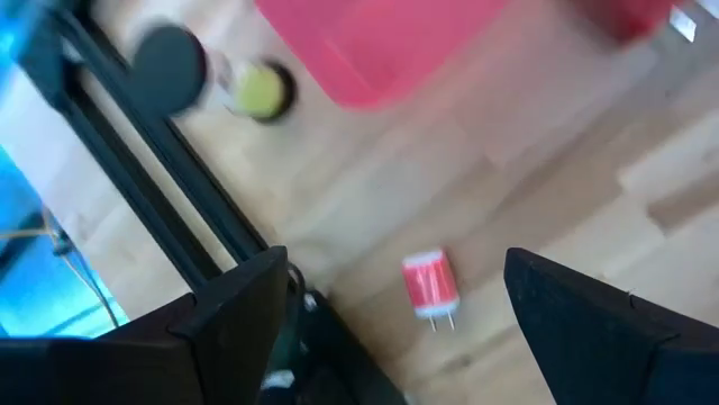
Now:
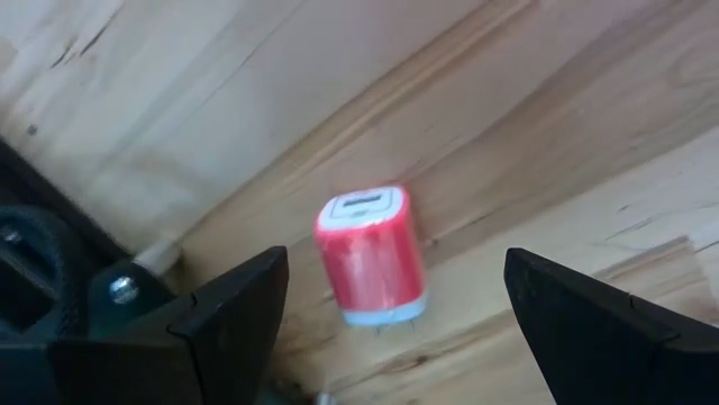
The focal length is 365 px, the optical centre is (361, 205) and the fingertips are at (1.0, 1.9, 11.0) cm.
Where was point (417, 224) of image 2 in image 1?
[452, 267]
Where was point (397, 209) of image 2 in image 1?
[438, 255]
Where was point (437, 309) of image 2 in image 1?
[471, 322]
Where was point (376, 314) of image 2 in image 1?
[432, 308]
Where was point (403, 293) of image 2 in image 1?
[445, 294]
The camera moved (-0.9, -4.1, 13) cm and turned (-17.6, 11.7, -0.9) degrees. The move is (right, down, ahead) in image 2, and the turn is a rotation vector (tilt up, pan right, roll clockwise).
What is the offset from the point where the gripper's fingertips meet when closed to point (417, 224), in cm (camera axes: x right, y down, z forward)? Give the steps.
Match in image 1: (452, 267)
Lens distortion: small
Without the rotation = (452, 267) rotated by (17.6, -11.7, 0.9) degrees = (375, 154)
Shift in y = 154 − 224 = -70 px
Pixels from centre = 154 − 205 = -51 px
Depth = (focal length × move down − pixels from centre × move ahead) / shift = (365 × (-4.1) − (-51) × 13) / (-70) = (-1496.5 − (-663)) / (-70) = -833.5 / (-70) = 11.9 cm
Right of the camera = (x − centre x) × depth / focal length = (417 − 361) × 11.9 / 365 = 1.8 cm
Down from the camera = (y − centre y) × depth / focal length = (224 − 205) × 11.9 / 365 = 0.6 cm
Offset = (right, down, depth) − fingertips = (1.8, 0.6, 11.9) − (1.0, 1.9, 11.0) = (0.8, -1.3, 0.9) cm
Would closing now pinch that exact spot? maybe
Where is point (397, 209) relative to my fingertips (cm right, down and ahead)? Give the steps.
Match in image 1: (438, 255)
Lens distortion: small
Without the rotation = (438, 255) rotated by (17.6, -11.7, 0.9) degrees = (362, 142)
Shift in y = 142 − 209 = -67 px
Pixels from centre = 142 − 205 = -63 px
Depth = (focal length × move down − pixels from centre × move ahead) / shift = (365 × (-4.1) − (-63) × 13) / (-67) = (-1496.5 − (-819)) / (-67) = -677.5 / (-67) = 10.1 cm
Right of the camera = (x − centre x) × depth / focal length = (397 − 361) × 10.1 / 365 = 1.0 cm
Down from the camera = (y − centre y) × depth / focal length = (209 − 205) × 10.1 / 365 = 0.1 cm
Offset = (right, down, depth) − fingertips = (1.0, 0.1, 10.1) − (1.0, 1.9, 11.0) = (0.0, -1.8, -0.9) cm
Would closing now pinch that exact spot? no
